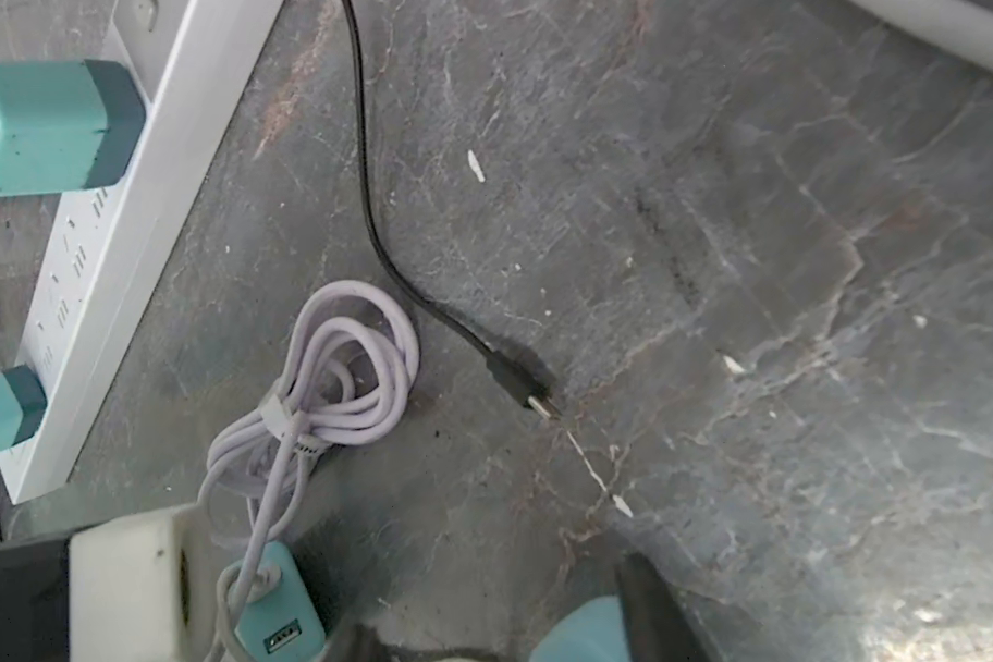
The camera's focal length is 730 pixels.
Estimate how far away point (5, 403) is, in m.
0.393
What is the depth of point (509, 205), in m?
0.206
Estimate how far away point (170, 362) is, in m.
0.346
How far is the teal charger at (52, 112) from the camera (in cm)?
25.3
